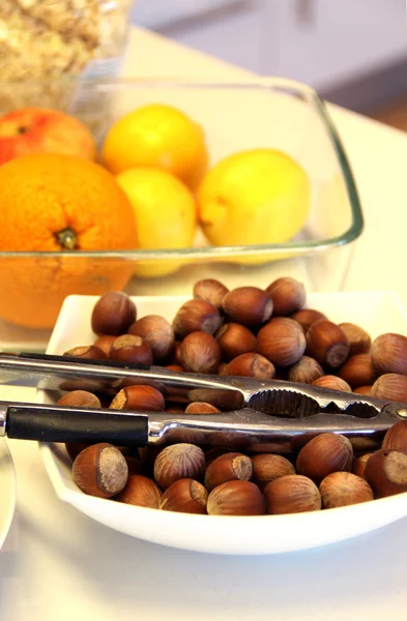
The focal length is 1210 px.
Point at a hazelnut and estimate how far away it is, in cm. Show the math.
Location: (236, 499)
Endpoints: (208, 500), (264, 499)
Apparent size = sqrt((264 - 208)^2 + (500 - 499)^2) = 56 px
Actual size ≈ 2.4 cm
Depth = focal length * actual size / apparent size = 1210 * 2.4 / 56 = 51.9 cm
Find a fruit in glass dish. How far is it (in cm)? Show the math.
Location: (254, 199)
Endpoints: (199, 214), (309, 182)
Apparent size = sqrt((309 - 199)^2 + (214 - 182)^2) = 115 px
Actual size ≈ 6.7 cm
Depth = focal length * actual size / apparent size = 1210 * 6.7 / 115 = 70.5 cm
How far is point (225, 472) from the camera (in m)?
0.525
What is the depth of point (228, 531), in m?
0.504
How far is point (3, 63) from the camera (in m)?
0.793
